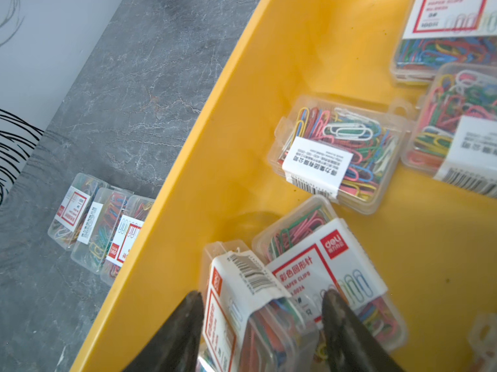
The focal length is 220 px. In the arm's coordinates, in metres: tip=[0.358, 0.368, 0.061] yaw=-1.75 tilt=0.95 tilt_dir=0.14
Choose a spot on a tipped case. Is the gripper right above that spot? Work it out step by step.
Tipped case: pixel (247, 306)
Where the gripper would land: (263, 301)
Offset right in the image ≈ -0.005 m
Offset up in the image ≈ -0.002 m
Image right, in the arm's axes = (cos(yaw), sin(yaw)) = (cos(-1.75), sin(-1.75)) = (-0.178, -0.984)
Image up, in the arm's axes = (-sin(yaw), cos(yaw)) = (0.984, -0.178)
Move = offset right × image right + offset up × image up = -0.005 × (-0.178, -0.984) + (-0.002) × (0.984, -0.178) = (-0.001, 0.005) m
Target = tip + move = (0.358, 0.368) + (-0.001, 0.005) = (0.357, 0.373) m
Length of the move = √((-0.001)² + 0.005²) = 0.005 m
Lined up (within 0.02 m)? 0.005 < 0.02, so yes
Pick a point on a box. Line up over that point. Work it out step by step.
Box: pixel (339, 154)
Where the gripper would land: (263, 301)
Offset right in the image ≈ 0.040 m
Offset up in the image ≈ 0.067 m
Image right, in the arm's axes = (cos(yaw), sin(yaw)) = (cos(-1.75), sin(-1.75)) = (-0.178, -0.984)
Image up, in the arm's axes = (-sin(yaw), cos(yaw)) = (0.984, -0.178)
Move = offset right × image right + offset up × image up = 0.040 × (-0.178, -0.984) + 0.067 × (0.984, -0.178) = (0.059, -0.051) m
Target = tip + move = (0.358, 0.368) + (0.059, -0.051) = (0.417, 0.317) m
Length of the move = √(0.059² + (-0.051)²) = 0.078 m
Lined up before the move (within 0.02 m)? 0.078 ≥ 0.02, so no
